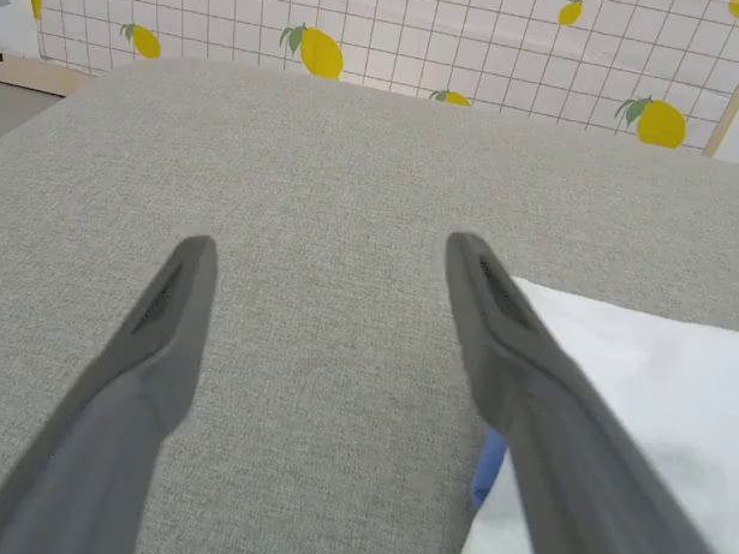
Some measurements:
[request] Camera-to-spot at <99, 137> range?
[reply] about 39.0 cm
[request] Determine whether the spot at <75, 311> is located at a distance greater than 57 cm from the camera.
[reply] no
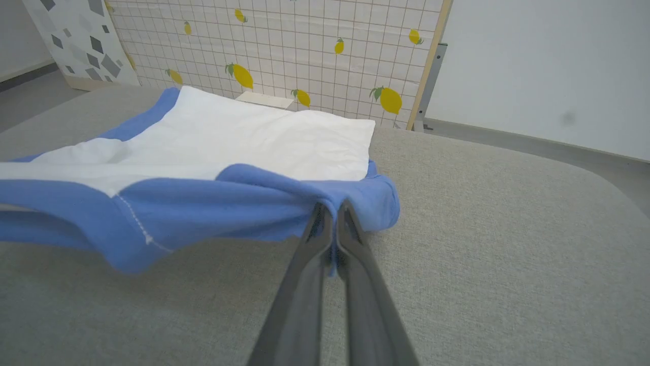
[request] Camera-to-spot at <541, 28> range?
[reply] about 75.3 cm
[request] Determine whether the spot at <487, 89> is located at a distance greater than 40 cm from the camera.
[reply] yes
